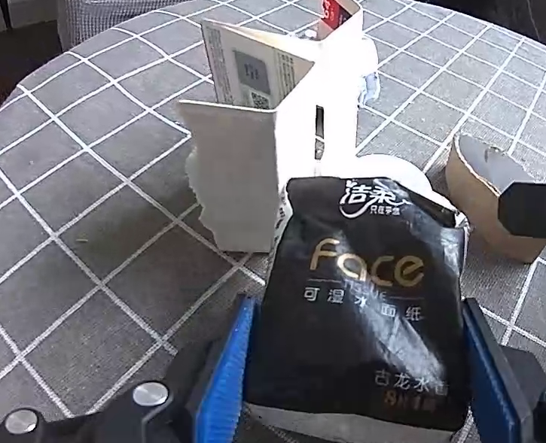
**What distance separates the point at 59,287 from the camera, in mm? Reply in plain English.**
156 mm from the camera.

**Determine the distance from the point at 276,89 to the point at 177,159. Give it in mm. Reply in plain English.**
Around 72 mm.

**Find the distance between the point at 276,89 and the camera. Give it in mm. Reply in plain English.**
Its depth is about 149 mm.

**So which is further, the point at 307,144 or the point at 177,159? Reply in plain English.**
The more distant is the point at 177,159.

